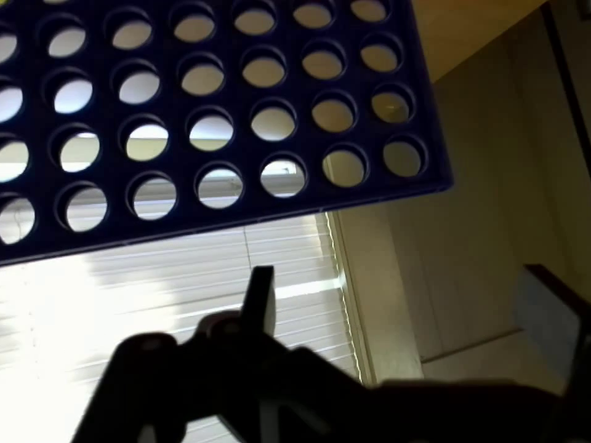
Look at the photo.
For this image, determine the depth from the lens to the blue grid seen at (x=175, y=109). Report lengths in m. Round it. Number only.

0.25

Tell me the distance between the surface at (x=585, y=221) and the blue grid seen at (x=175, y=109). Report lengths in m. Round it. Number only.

1.16

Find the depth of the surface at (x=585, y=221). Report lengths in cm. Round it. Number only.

110

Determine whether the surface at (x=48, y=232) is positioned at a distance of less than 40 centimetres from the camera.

Yes.

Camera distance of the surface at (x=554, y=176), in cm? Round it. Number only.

116

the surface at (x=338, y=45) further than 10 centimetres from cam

Yes.

